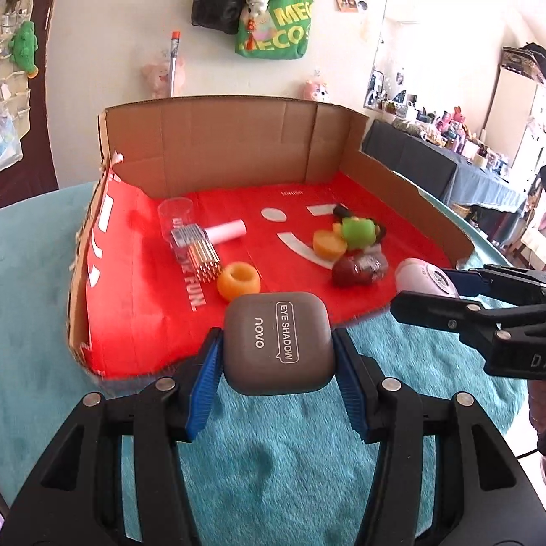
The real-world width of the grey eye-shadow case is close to 47 millimetres.
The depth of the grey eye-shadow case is 105 millimetres.
